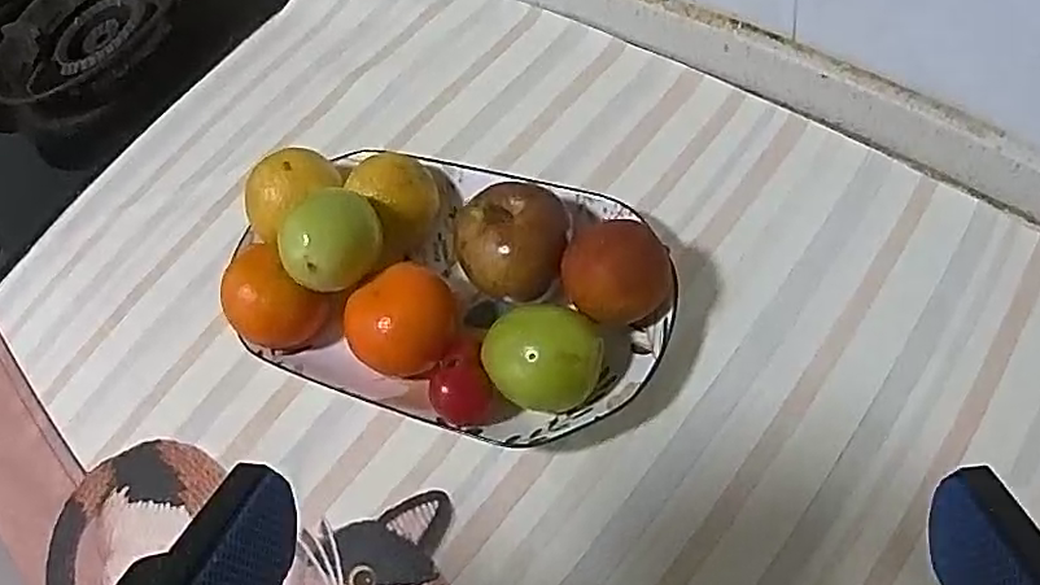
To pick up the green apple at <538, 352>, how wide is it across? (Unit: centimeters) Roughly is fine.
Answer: 6 centimeters.
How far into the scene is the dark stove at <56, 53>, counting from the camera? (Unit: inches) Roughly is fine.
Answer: 25 inches.
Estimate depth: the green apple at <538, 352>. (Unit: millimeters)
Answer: 374 millimeters.
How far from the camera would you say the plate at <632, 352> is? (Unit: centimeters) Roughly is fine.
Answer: 41 centimeters.
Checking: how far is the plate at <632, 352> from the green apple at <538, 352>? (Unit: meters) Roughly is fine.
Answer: 0.06 meters.
